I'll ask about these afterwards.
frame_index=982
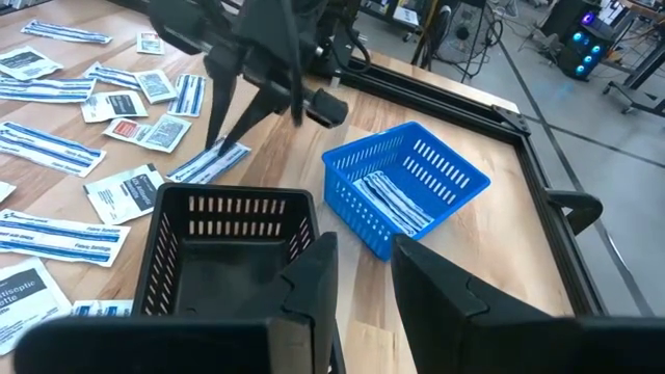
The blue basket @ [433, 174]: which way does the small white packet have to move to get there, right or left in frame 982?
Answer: right
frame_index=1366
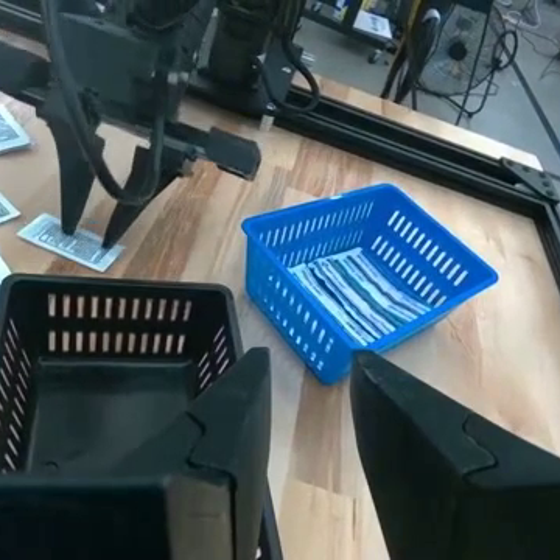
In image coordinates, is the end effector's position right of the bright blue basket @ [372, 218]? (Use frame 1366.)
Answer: no
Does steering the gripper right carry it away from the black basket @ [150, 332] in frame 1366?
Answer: yes
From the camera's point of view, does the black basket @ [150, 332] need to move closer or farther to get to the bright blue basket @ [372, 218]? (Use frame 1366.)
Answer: farther
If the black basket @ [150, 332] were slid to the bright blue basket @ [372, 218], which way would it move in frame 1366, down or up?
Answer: up
